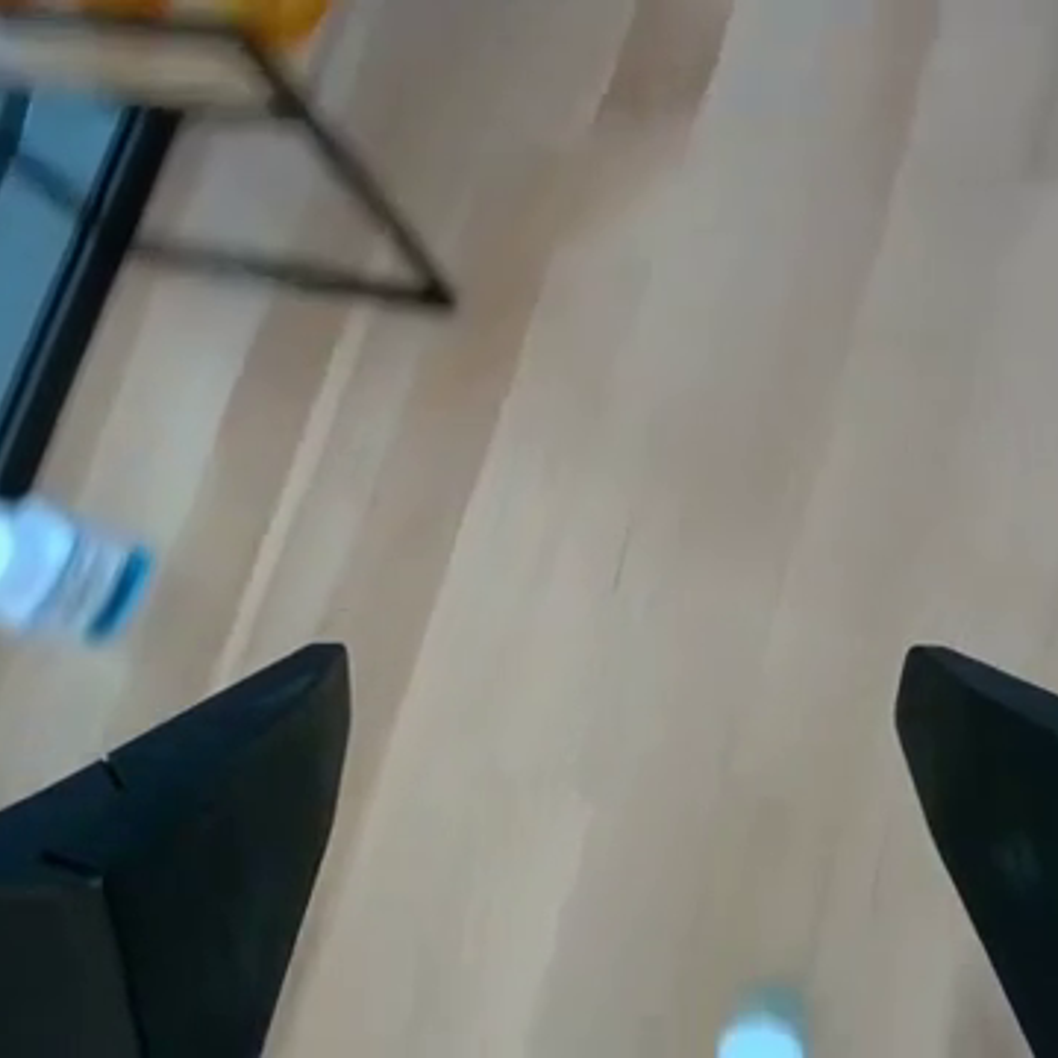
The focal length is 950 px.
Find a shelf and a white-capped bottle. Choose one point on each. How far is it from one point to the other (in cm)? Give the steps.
Shelf: pixel (145, 54), depth: about 31.7 cm
White-capped bottle: pixel (30, 568), depth: about 40.0 cm
Offset in the image plane: about 19.4 cm
Depth offset = 40.0 - 31.7 = 8.3 cm
Straight-line distance = sqrt(offset in the image plane^2 + depth offset^2) = sqrt(19.4^2 + 8.3^2) = 21.1 cm
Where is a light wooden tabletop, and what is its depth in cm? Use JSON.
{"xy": [821, 442], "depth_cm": 38.8}
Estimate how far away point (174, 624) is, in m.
0.454
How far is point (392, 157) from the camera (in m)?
0.481
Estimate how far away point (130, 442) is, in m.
0.486
